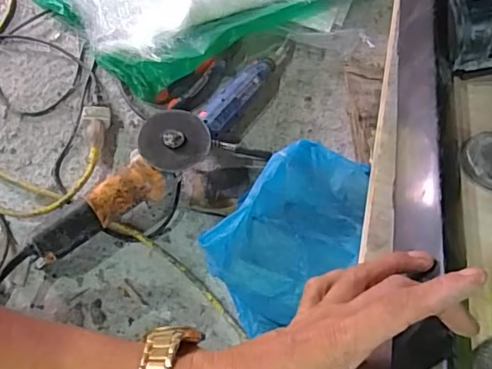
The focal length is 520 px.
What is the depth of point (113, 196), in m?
0.705
